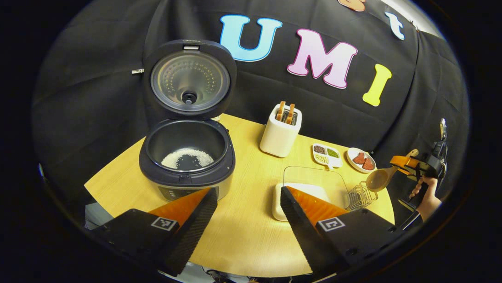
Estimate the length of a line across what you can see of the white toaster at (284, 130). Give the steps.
Physical span ≈ 11.9 cm
Endpoints: (266, 123), (297, 135)
Apparent span = sqrt((297 - 266)^2 + (135 - 123)^2) = 33 px
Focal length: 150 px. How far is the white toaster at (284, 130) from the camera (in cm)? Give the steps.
Depth = focal length * physical span / apparent span = 150 * 11.9 / 33 = 54.1 cm
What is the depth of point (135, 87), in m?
0.730
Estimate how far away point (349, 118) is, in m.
0.717
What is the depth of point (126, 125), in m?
0.737
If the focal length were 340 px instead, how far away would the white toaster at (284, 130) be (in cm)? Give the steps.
Depth = focal length * physical span / apparent span = 340 * 11.9 / 33 = 122.6 cm
